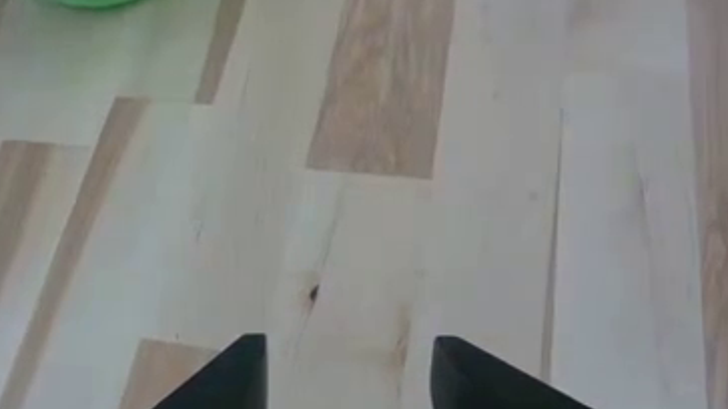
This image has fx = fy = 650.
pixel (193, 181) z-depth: 248 mm
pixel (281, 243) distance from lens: 232 mm
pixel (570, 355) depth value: 208 mm
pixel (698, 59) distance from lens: 262 mm
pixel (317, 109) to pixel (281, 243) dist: 60 mm
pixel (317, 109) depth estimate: 261 mm
